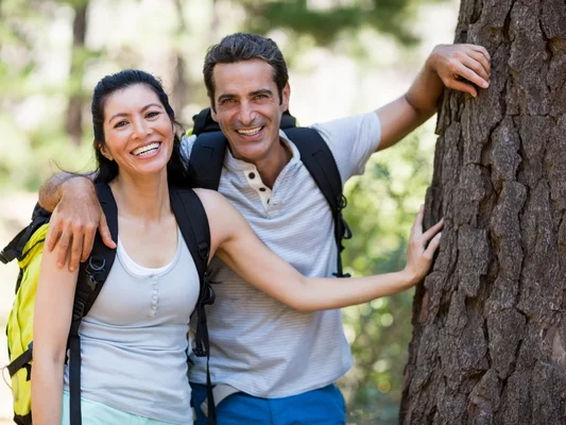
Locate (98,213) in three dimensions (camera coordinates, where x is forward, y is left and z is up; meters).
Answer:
(5.46, 0.65, 0.00)

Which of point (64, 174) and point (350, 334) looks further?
point (350, 334)

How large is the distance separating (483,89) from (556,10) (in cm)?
44

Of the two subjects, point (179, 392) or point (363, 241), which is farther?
point (363, 241)

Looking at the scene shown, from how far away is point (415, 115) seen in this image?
22.0 feet

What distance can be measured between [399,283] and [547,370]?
3.24ft

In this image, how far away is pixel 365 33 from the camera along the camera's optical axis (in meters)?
34.3

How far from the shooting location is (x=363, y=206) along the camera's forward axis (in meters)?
11.3

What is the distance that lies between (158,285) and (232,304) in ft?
3.14

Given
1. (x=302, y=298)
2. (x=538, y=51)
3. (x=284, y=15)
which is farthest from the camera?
(x=284, y=15)

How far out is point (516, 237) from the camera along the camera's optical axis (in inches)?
206

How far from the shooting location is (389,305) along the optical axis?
10.7 metres

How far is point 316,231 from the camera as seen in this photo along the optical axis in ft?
21.2

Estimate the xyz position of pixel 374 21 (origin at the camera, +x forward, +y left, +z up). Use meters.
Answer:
(27.57, -1.62, 3.38)

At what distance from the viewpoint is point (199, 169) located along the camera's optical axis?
6326 mm

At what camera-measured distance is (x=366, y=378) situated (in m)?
10.8

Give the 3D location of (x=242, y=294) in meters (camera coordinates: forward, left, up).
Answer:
(6.41, 0.17, -0.34)

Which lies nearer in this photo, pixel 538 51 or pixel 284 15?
pixel 538 51

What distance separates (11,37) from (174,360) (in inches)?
488

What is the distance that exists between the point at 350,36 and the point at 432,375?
83.4 feet

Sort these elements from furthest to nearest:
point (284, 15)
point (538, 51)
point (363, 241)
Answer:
1. point (284, 15)
2. point (363, 241)
3. point (538, 51)

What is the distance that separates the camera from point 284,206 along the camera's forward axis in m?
6.38

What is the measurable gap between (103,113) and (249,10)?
24388 millimetres
